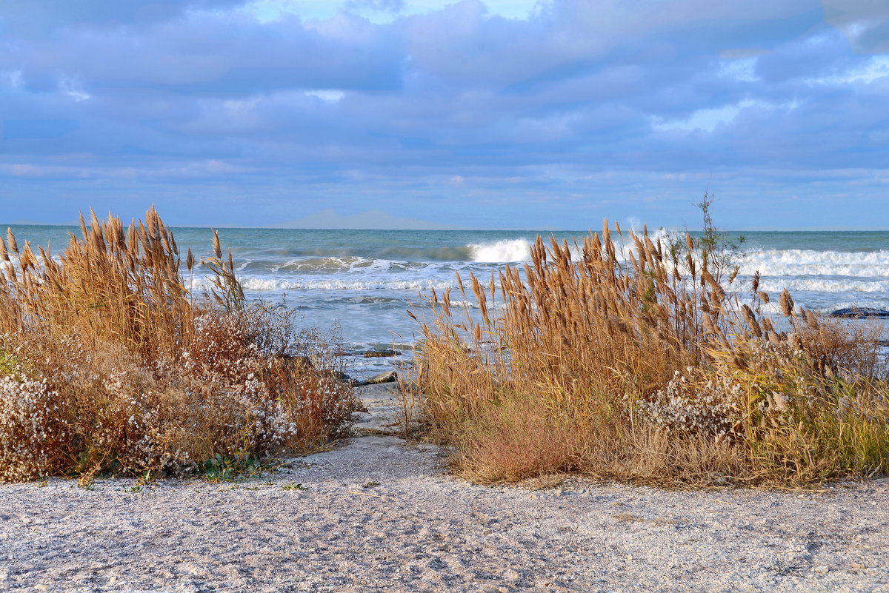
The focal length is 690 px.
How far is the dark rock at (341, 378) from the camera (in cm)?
647.3
